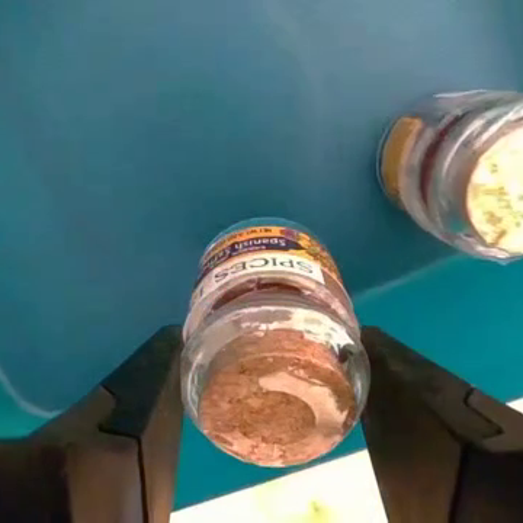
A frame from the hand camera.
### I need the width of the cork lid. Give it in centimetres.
2.9

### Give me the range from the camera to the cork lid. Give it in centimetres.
8.4

